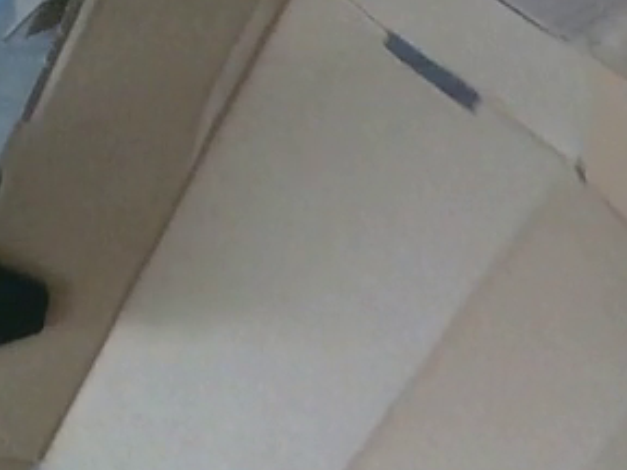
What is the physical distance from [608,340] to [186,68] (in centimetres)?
14.7

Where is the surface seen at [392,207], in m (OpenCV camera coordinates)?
(0.022, -0.007, 0.235)

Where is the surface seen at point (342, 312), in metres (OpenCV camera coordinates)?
(0.009, 0.022, 0.238)

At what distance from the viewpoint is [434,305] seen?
222 millimetres

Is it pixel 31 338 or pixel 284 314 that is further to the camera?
pixel 31 338

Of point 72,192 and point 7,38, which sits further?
point 7,38

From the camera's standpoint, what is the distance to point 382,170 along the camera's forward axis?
0.786ft

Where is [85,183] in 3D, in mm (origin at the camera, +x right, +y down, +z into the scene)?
(-64, -14, 256)

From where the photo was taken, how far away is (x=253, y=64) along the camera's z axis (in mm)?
272

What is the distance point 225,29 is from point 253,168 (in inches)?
1.61

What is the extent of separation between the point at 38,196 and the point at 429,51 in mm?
116

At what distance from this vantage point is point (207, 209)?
27.0cm

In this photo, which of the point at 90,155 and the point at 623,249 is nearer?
the point at 623,249

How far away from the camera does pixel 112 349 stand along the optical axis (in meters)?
0.286

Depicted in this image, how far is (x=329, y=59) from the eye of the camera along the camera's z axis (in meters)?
0.258

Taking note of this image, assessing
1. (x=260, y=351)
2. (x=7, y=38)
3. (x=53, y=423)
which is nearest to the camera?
(x=260, y=351)

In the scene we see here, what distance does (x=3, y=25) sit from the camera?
67.0 centimetres

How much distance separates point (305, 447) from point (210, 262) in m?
0.065

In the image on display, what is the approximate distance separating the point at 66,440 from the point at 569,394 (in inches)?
7.18

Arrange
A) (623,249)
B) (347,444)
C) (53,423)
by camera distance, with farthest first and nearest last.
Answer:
(53,423) → (347,444) → (623,249)

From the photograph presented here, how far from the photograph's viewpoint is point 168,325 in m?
0.273

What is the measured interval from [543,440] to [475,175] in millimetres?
72

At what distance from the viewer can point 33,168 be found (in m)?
0.245
